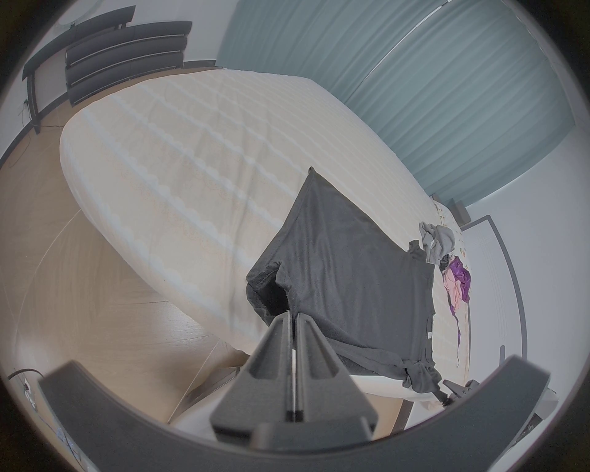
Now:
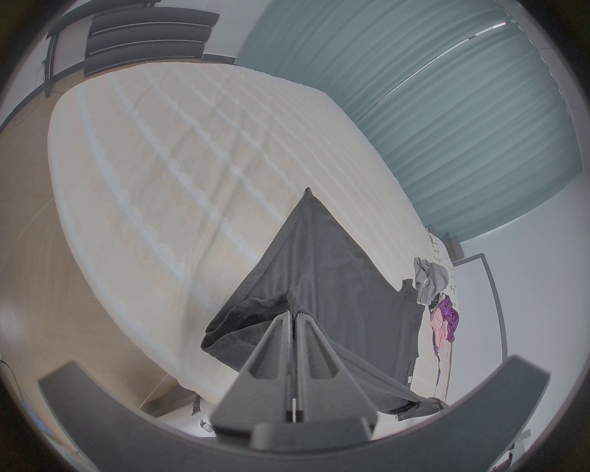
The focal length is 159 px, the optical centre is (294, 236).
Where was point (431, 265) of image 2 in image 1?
[436, 227]
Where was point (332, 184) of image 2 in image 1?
[331, 162]
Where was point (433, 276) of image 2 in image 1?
[439, 237]
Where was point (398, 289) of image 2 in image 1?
[406, 249]
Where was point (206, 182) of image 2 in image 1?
[229, 171]
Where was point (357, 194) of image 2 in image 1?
[355, 169]
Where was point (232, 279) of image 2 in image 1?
[264, 242]
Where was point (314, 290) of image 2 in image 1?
[330, 247]
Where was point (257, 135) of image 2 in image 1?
[259, 129]
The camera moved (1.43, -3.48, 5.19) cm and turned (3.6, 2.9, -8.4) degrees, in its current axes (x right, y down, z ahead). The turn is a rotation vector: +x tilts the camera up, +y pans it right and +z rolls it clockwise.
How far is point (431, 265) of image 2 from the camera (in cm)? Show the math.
Match in image 1: (436, 227)
Lens distortion: too large to triangulate
Depth by eye ≈ 56.5 cm
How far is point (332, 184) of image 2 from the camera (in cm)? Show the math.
Match in image 1: (331, 162)
Lens distortion: small
Without the rotation = (331, 162) rotated by (-3.6, -2.9, 8.4) degrees = (331, 180)
Parallax in y = 180 - 184 = -4 px, too small to triangulate
Depth by eye ≈ 38.6 cm
